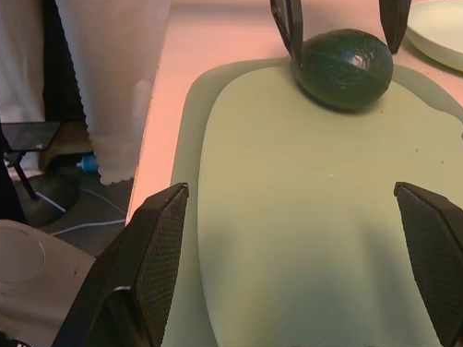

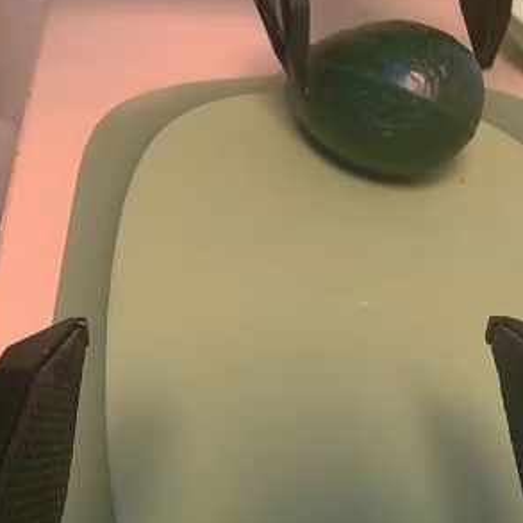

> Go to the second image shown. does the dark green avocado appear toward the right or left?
Right.
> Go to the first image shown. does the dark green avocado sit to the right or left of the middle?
Right.
